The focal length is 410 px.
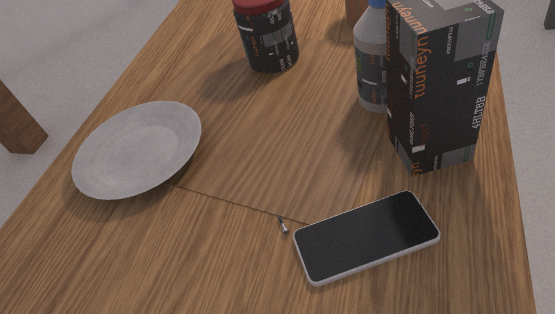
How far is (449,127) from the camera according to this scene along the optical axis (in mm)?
421

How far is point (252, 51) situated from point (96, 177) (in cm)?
29.5

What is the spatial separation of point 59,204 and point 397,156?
455 mm

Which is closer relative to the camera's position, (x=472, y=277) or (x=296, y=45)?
(x=472, y=277)

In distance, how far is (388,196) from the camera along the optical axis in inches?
17.63

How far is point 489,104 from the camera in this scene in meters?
0.519

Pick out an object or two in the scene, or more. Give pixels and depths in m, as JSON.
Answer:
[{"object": "plate", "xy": [136, 150], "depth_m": 0.594}, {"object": "phone", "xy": [364, 237], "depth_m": 0.419}, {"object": "box", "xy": [438, 78], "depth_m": 0.371}]

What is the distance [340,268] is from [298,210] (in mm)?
89

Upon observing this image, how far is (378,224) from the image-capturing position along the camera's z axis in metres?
0.426

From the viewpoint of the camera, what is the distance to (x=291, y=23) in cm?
62.2

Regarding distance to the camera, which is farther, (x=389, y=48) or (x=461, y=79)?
(x=389, y=48)

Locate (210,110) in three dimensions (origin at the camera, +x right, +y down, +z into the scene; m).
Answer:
(-0.104, -0.072, 0.629)

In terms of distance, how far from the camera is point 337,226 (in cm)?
43.5

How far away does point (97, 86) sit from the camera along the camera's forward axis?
7.798 ft

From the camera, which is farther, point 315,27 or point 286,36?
point 315,27

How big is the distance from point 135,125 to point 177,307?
0.316 m

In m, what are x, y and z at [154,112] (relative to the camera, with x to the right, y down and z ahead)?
(-0.192, -0.069, 0.633)

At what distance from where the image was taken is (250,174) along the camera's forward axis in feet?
1.706
